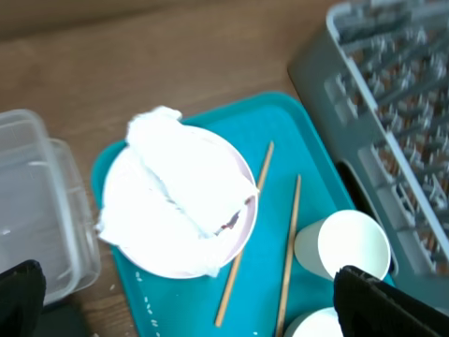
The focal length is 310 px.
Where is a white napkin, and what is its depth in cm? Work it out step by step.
Position in the image: (167, 216)
Edges: (155, 258), (200, 138)
Size in pixels = √((200 − 155)² + (258 − 138)²) = 128 px
Physical size ≈ 15.8 cm
Depth = focal length × physical size / size in pixels = 310 × 15.8 / 128 = 38.3 cm
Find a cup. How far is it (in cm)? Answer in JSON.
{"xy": [340, 241], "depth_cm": 30.6}
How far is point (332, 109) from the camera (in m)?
0.386
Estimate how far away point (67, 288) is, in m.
0.277
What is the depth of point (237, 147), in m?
0.411
